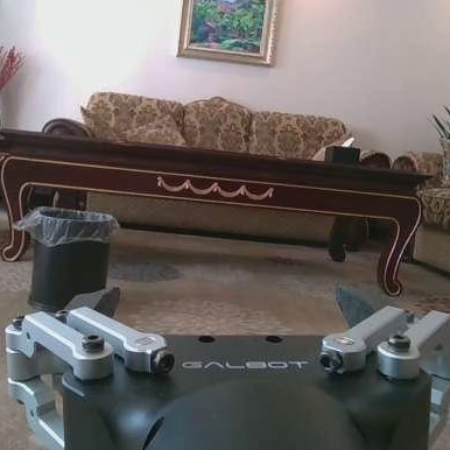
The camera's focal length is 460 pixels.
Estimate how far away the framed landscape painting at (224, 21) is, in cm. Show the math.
True size ≈ 77.5 cm
Edges: (182, 16), (275, 27)
Size in the image = √((275 - 182)² + (27 - 16)²) = 94 px
Distance from the camera = focal length · true size / size in the image = 460 · 77.5 / 94 = 379.3 cm
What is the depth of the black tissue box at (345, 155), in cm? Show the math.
True size ≈ 14.5 cm
Edges: (325, 155), (359, 155)
Size in the image = 359 - 325 = 34 px
Distance from the camera = focal length · true size / size in the image = 460 · 14.5 / 34 = 196.2 cm
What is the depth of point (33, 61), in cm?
375.9
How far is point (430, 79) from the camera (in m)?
3.875
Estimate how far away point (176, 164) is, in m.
1.768
